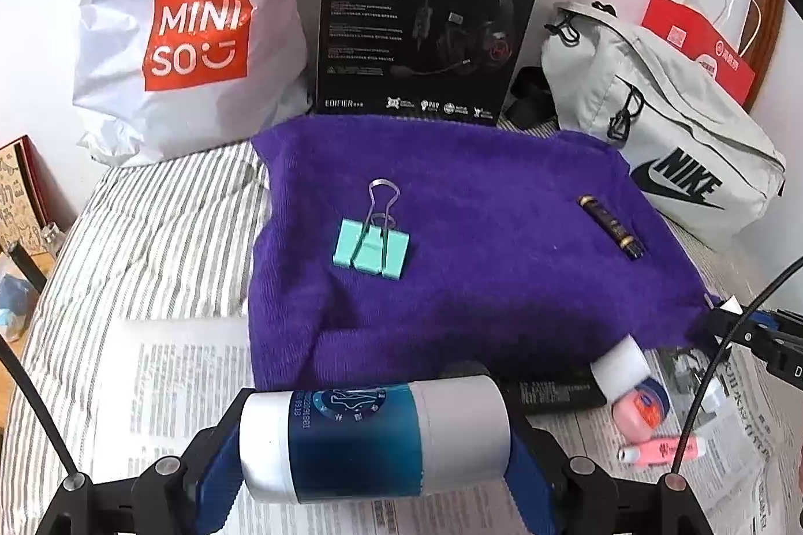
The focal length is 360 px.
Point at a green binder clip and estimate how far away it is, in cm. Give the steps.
Position in the image: (374, 250)
Opposite edges: (345, 218), (407, 234)
Apparent span = sqrt((407 - 345)^2 + (234 - 218)^2) = 64 px
Actual span: about 3.8 cm
Distance = focal length * actual span / apparent span = 360 * 3.8 / 64 = 21.4 cm
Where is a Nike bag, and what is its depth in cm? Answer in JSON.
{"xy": [634, 70], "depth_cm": 23.3}
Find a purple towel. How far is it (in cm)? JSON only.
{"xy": [512, 281], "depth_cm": 22.2}
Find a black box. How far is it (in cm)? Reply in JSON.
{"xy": [426, 0], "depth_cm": 23.8}
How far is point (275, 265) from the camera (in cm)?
17.1
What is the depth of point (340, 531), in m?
0.135
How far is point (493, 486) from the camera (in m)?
0.151
